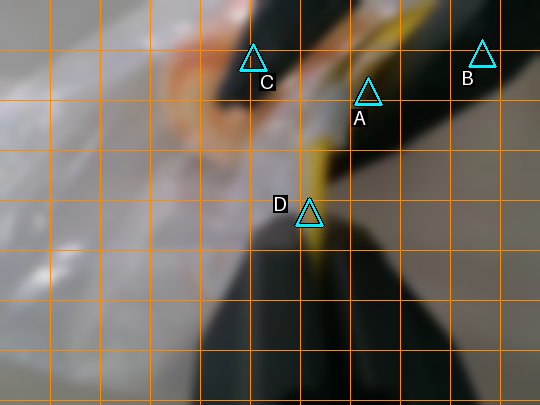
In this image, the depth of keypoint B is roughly 9.8 centimeters.
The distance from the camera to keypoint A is 11.4 centimeters.
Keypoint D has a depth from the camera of 8.1 centimeters.
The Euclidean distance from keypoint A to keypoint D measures 4.5 centimeters.
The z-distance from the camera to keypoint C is 9.7 centimeters.
